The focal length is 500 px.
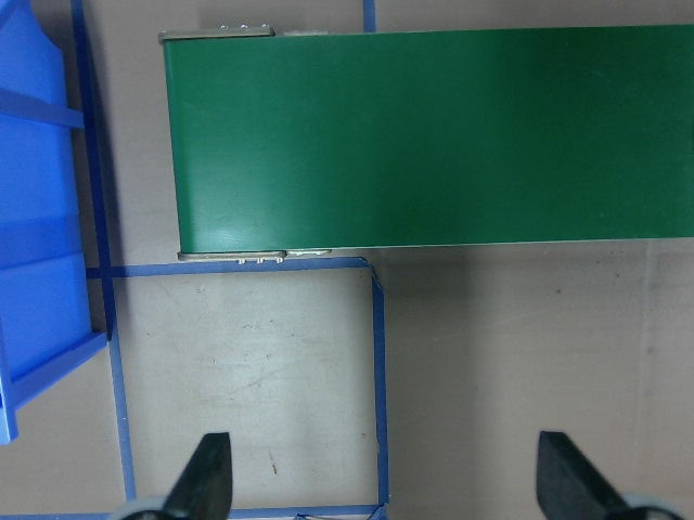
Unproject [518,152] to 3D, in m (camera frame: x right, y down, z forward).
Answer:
(0.122, -0.079, 0.362)

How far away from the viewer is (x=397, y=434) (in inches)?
18.43

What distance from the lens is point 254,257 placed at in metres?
0.373

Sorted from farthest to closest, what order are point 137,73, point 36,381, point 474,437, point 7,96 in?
1. point 474,437
2. point 137,73
3. point 36,381
4. point 7,96

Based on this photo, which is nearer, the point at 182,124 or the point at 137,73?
the point at 182,124

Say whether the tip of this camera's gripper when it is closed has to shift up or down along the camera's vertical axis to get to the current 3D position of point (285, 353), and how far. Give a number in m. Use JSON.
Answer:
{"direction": "down", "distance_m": 0.026}

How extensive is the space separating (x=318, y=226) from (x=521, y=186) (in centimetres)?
15.0

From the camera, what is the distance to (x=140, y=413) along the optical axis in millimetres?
465

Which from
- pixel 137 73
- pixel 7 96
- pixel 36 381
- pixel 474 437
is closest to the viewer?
pixel 7 96

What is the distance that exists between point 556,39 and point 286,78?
0.190 m

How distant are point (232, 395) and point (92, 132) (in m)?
0.261

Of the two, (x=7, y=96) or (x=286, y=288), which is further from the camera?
(x=286, y=288)

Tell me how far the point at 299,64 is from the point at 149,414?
337mm

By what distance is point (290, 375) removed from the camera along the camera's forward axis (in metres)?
0.460

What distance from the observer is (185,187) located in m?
0.366

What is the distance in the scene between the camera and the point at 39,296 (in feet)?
1.219

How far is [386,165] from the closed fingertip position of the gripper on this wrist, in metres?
0.241

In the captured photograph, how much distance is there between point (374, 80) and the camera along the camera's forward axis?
0.355 meters

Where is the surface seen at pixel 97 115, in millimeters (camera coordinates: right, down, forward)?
(-213, -124, 424)

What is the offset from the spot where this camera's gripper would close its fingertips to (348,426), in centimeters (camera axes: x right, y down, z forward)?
(-1.4, 9.5, 30.7)

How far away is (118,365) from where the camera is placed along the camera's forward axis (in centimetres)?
45.8

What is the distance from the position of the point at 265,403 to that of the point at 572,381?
0.925ft

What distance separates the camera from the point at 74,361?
15.84 inches

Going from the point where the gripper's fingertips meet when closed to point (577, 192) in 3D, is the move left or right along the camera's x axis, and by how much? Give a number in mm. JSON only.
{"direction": "right", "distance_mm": 153}

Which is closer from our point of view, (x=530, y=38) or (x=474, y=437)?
(x=530, y=38)

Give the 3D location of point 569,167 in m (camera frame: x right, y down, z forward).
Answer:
(0.159, -0.069, 0.364)

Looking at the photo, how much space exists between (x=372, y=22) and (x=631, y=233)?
26.1 cm
